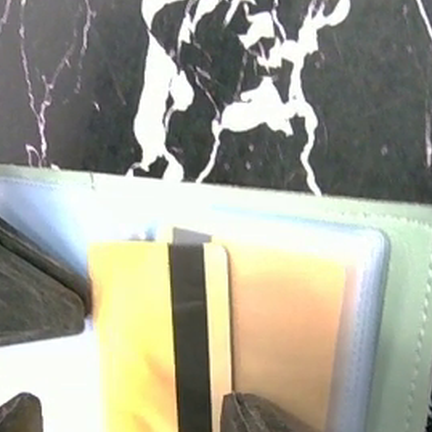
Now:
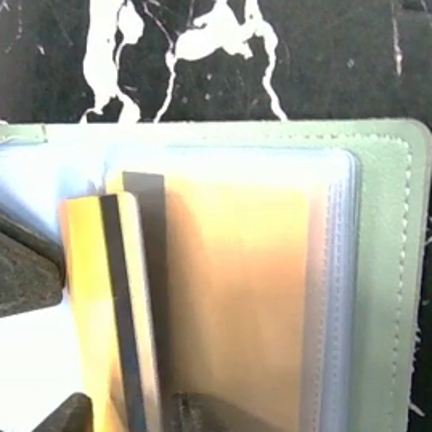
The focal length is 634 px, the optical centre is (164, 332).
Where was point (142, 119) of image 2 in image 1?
[184, 179]
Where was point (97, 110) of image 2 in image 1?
[143, 165]
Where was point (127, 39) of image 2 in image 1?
[177, 105]
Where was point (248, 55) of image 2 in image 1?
[289, 132]
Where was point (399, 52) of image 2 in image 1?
[429, 145]
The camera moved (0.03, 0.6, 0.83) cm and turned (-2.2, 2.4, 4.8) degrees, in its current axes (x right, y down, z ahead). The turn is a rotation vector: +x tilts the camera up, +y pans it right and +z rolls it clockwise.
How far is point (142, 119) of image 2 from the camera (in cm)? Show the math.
Match in image 1: (184, 179)
Lens distortion: small
Corrected for the turn = (184, 179) rotated by (2.2, -2.4, -4.8) degrees = (144, 153)
Shift in y = 153 − 119 = 34 px
Pixels from centre = 153 − 332 = -179 px
Depth = (focal length × move down − pixels from centre × move ahead) ÷ shift = (634 × 0.6 − (-179) × 0.83) ÷ 34 = (380.4 − (-148.57)) ÷ 34 = 528.97 ÷ 34 = 15.6 cm
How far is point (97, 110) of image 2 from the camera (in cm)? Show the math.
Match in image 1: (143, 165)
Lens distortion: small
Corrected for the turn = (143, 165) rotated by (2.2, -2.4, -4.8) degrees = (101, 142)
Shift in y = 142 − 110 = 32 px
Pixels from centre = 142 − 332 = -190 px
Depth = (focal length × move down − pixels from centre × move ahead) ÷ shift = (634 × 0.6 − (-190) × 0.83) ÷ 32 = (380.4 − (-157.7)) ÷ 32 = 538.1 ÷ 32 = 16.8 cm
